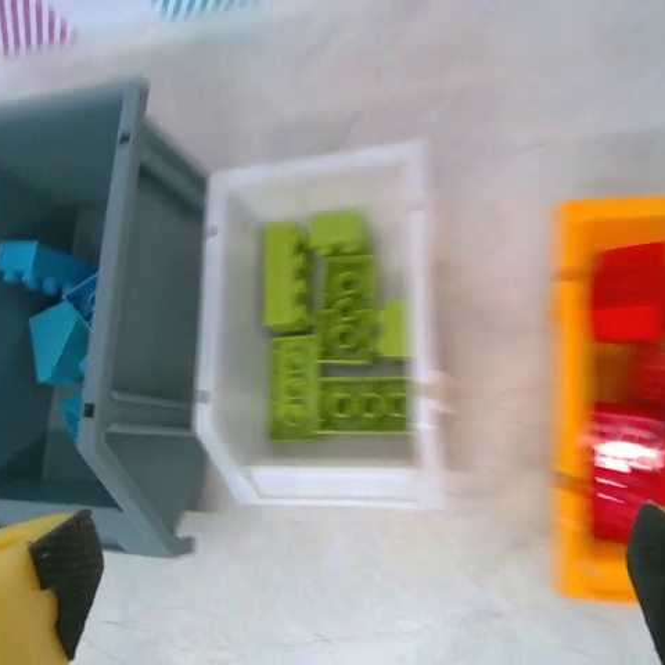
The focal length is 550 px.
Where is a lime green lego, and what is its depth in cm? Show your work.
Location: (286, 245)
Endpoints: (288, 222), (288, 333)
Span in the image = 333 - 222 = 111 px
Actual span: about 6.7 cm
Depth = focal length * actual span / span in the image = 550 * 6.7 / 111 = 33.2 cm
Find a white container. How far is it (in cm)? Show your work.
Location: (381, 471)
Endpoints: (315, 158), (319, 504)
Span in the image = sqrt((319 - 315)^2 + (504 - 158)^2) = 346 px
Actual span: about 18.4 cm
Depth = focal length * actual span / span in the image = 550 * 18.4 / 346 = 29.2 cm
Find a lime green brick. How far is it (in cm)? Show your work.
Location: (293, 356)
Endpoints: (293, 440), (295, 337)
Span in the image = sqrt((295 - 293)^2 + (440 - 337)^2) = 103 px
Actual span: about 6.2 cm
Depth = focal length * actual span / span in the image = 550 * 6.2 / 103 = 33.1 cm
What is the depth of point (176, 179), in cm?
30.2
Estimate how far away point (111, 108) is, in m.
0.285
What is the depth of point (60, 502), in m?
0.312
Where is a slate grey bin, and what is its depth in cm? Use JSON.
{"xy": [71, 172], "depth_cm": 35.6}
